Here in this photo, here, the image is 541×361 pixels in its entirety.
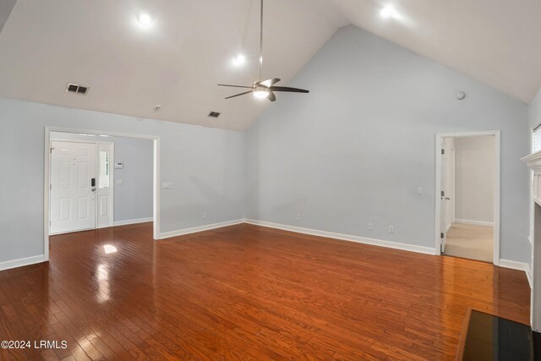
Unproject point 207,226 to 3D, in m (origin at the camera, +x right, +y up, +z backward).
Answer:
(-1.59, -1.18, -6.98)

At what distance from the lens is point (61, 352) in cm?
225

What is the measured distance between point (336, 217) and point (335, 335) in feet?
12.1

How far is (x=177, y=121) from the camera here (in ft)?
20.5

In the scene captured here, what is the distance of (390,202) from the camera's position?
5.31 metres

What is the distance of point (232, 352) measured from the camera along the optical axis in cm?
226

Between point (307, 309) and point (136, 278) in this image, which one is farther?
point (136, 278)

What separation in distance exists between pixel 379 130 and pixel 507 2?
11.4ft

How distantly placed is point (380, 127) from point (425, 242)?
2284 mm

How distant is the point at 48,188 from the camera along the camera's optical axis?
450 centimetres

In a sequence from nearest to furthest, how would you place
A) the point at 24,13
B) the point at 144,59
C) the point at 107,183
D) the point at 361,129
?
the point at 24,13 → the point at 144,59 → the point at 361,129 → the point at 107,183

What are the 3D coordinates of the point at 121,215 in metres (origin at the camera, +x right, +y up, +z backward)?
(-4.11, -0.96, -7.60)

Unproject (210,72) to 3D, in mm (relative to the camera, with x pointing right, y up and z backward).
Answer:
(-1150, 2088, -5324)

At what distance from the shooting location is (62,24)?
11.4ft

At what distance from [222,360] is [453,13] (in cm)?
368

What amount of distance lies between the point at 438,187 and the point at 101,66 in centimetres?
586

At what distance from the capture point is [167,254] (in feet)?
16.1

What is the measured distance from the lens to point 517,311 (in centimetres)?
293

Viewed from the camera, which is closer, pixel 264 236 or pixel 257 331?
pixel 257 331

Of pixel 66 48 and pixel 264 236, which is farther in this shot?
pixel 264 236

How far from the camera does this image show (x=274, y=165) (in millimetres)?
7133

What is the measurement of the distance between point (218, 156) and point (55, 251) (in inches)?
152

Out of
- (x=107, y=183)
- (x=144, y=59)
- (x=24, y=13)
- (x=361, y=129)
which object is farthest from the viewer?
(x=107, y=183)
